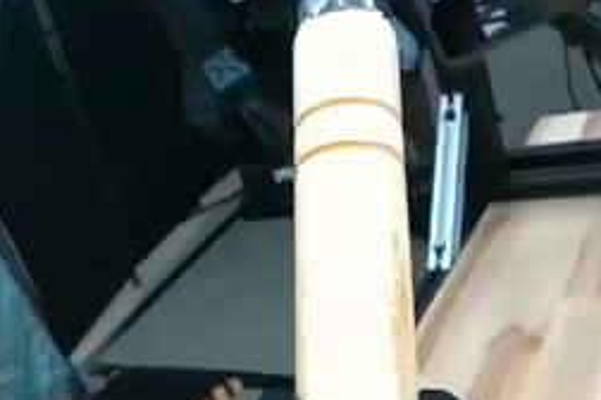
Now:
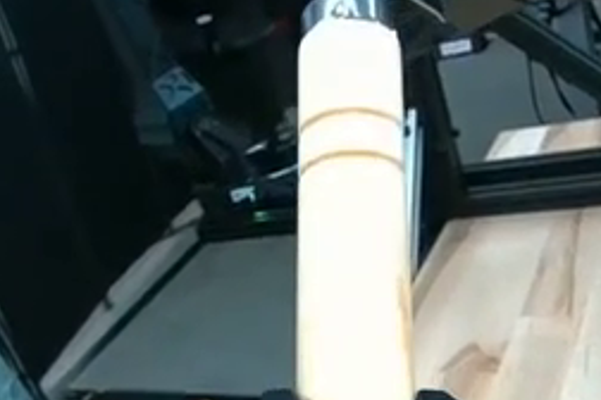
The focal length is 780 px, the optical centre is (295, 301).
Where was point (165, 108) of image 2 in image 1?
[213, 89]
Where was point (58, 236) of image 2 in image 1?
[89, 213]
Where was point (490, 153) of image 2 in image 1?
[530, 138]
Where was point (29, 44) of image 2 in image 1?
[63, 21]
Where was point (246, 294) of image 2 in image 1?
[274, 273]
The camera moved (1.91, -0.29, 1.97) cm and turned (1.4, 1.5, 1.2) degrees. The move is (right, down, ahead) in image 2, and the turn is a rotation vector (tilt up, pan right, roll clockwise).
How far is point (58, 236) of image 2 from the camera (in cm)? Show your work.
Match in image 1: (89, 213)
Lens distortion: small
With the camera's turn undone = (89, 213) rotated by (-1.4, -1.5, -1.2) degrees = (66, 236)
Shift in x = 66 - 58 = 8 px, too small to triangulate
Estimated depth ≈ 275.4 cm
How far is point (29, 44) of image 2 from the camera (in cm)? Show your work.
Match in image 1: (63, 21)
Lens distortion: small
With the camera's turn undone = (63, 21) rotated by (-1.4, -1.5, -1.2) degrees = (37, 45)
Shift in x = 37 - 29 = 8 px, too small to triangulate
Estimated depth ≈ 266.2 cm
